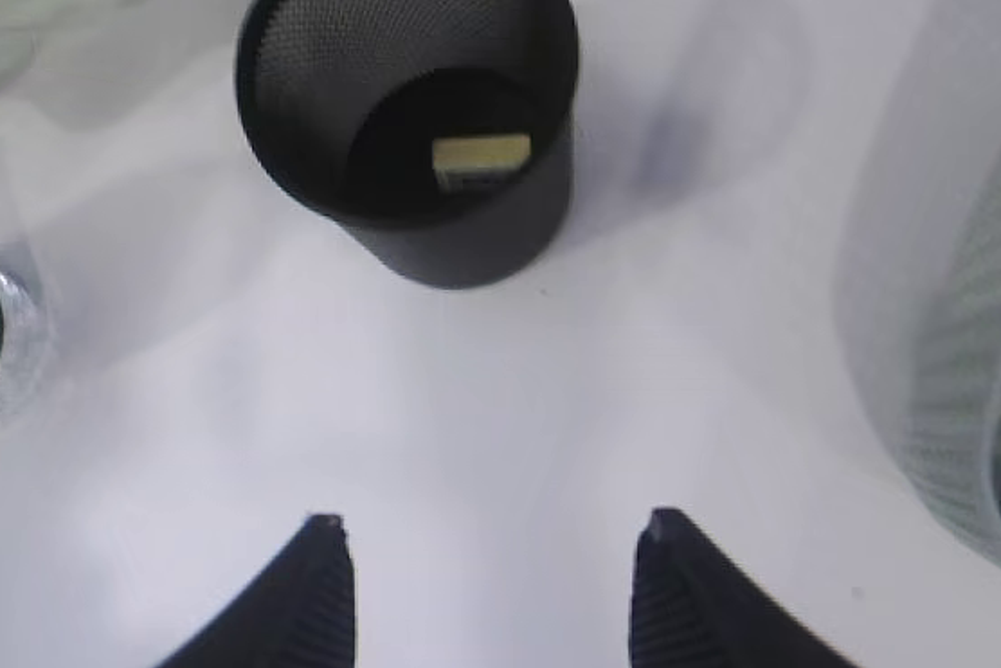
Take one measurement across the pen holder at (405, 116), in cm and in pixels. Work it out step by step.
True span: about 7.9 cm
Edges: (242, 121), (571, 121)
Span in pixels = 571 - 242 = 329 px
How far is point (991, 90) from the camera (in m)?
0.292
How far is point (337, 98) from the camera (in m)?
0.273
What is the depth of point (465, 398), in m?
0.304
